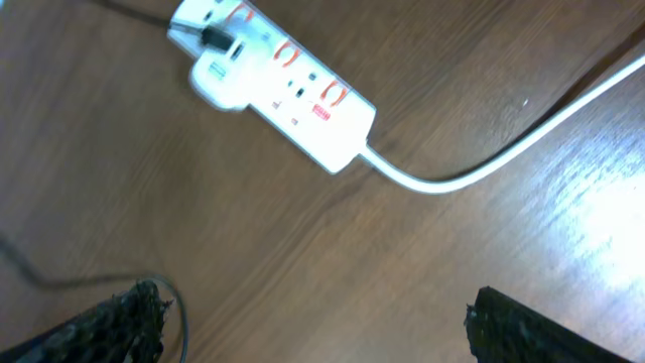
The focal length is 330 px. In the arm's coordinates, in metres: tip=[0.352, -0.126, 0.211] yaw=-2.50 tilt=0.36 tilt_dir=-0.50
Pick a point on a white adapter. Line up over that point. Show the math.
White adapter: at (256, 71)
Spot straight below the gripper: (356, 194)
Error right in the picture ~ -0.083 m
Error up in the picture ~ 0.107 m
Picture right, in the arm's axes = (cos(yaw), sin(yaw)) = (cos(-2.50), sin(-2.50)) = (-0.801, -0.598)
Picture up, in the arm's axes = (-sin(yaw), cos(yaw)) = (0.598, -0.801)
Move = error right * picture right + error up * picture up = -0.083 * (-0.801, -0.598) + 0.107 * (0.598, -0.801) = (0.130, -0.036) m
Goal = tip + move = (0.352, -0.126) + (0.130, -0.036) = (0.482, -0.162) m
Length of the move = sqrt(0.130**2 + (-0.036)**2) = 0.135 m
Lined up to begin with (within 0.02 m)? 0.135 >= 0.02, so no
